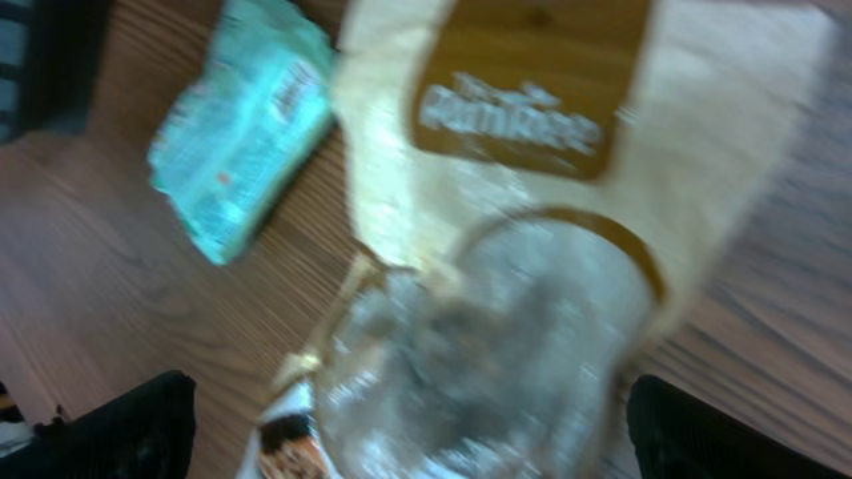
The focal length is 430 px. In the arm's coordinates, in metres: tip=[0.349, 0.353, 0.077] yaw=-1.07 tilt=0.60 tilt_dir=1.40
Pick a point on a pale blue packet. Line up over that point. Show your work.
Pale blue packet: pixel (244, 128)
Going straight down, the gripper lands at: (497, 335)
Error right in the picture ≈ -0.130 m
Error up in the picture ≈ 0.079 m
Picture right, in the arm's axes = (cos(yaw), sin(yaw)) = (cos(-1.07), sin(-1.07)) = (0.480, -0.877)
Picture up, in the arm's axes = (-sin(yaw), cos(yaw)) = (0.877, 0.480)
Move = error right · picture right + error up · picture up = -0.130 · (0.480, -0.877) + 0.079 · (0.877, 0.480) = (0.007, 0.152) m
Goal = tip + move = (0.349, 0.353) + (0.007, 0.152) = (0.356, 0.505) m
Distance to move = √(0.007² + 0.152²) = 0.152 m
Lined up to begin with (within 0.02 m)? 0.152 ≥ 0.02, so no
